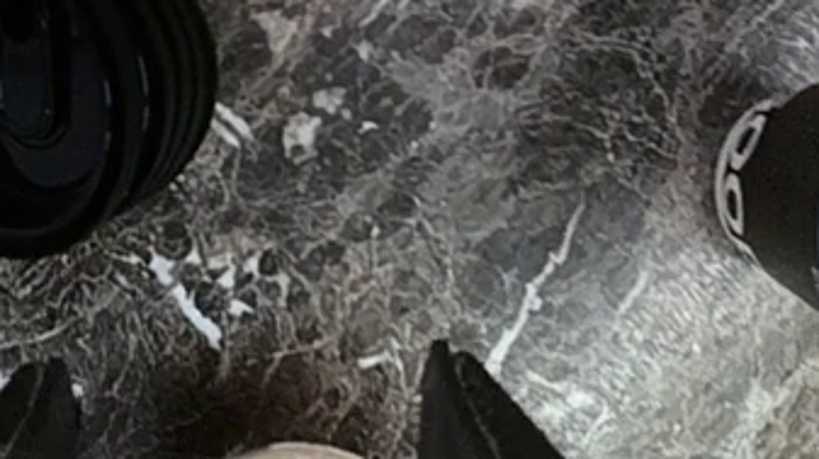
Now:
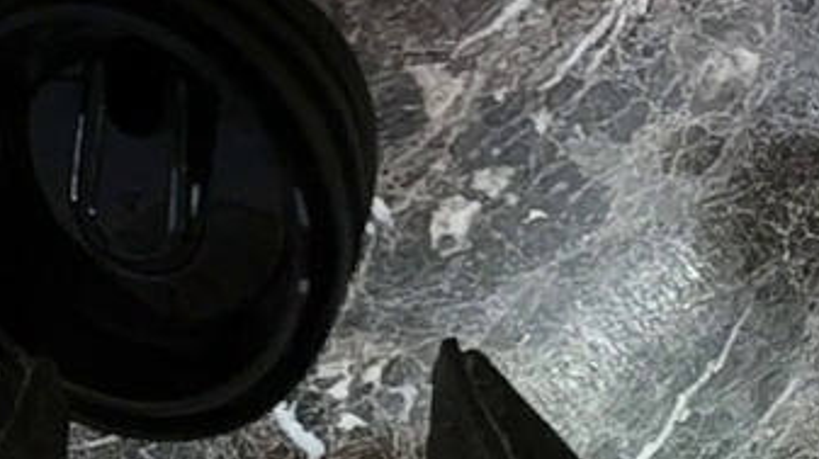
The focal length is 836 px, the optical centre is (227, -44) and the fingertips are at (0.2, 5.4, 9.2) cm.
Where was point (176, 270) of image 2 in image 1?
[51, 144]
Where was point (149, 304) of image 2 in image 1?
[40, 172]
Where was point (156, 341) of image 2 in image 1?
[43, 195]
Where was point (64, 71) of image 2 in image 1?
out of view
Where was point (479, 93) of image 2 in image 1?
[311, 31]
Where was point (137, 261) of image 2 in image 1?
[25, 136]
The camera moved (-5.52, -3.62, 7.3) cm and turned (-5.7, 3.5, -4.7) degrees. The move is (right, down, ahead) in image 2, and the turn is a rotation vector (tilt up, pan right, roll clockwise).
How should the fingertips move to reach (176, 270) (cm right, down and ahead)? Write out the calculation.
Match in image 1: (51, 144)
Lens distortion: small
Corrected for the turn = (51, 144) rotated by (5.7, -3.5, 4.7) degrees = (-11, 43)
Disparity in y = 43 - 270 = -227 px
Pixels from centre = 43 - (-44) = 87 px
Depth = (focal length × move down - pixels from centre × move ahead) / disparity = (836 × (-3.62) - 87 × 7.3) / (-227) = (-3026.32 - 635.1) / (-227) = -3661.42 / (-227) = 16.1 cm
Right of the camera ≈ -1.0 cm
Down from the camera ≈ 6.4 cm
From the fingertips = (right, down, depth) - fingertips = (-1.0, 6.4, 16.1) - (0.2, 5.4, 9.2) = (-1.2, 1.0, 6.9) cm
Between the fingers? no
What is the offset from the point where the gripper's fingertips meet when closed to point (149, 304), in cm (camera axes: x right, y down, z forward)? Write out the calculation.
Match in image 1: (40, 172)
Lens distortion: noticeable, but triangulation still works here
Corrected for the turn = (40, 172) rotated by (5.7, -3.5, 4.7) degrees = (-24, 70)
Disparity in y = 70 - 304 = -234 px
Pixels from centre = 70 - (-44) = 114 px
Depth = (focal length × move down - pixels from centre × move ahead) / disparity = (836 × (-3.62) - 114 × 7.3) / (-234) = (-3026.32 - 832.2) / (-234) = -3858.52 / (-234) = 16.5 cm
Right of the camera ≈ -1.6 cm
Down from the camera ≈ 7.3 cm
From the fingertips = (right, down, depth) - fingertips = (-1.6, 7.3, 16.5) - (0.2, 5.4, 9.2) = (-1.8, 1.9, 7.3) cm
Between the fingers? no
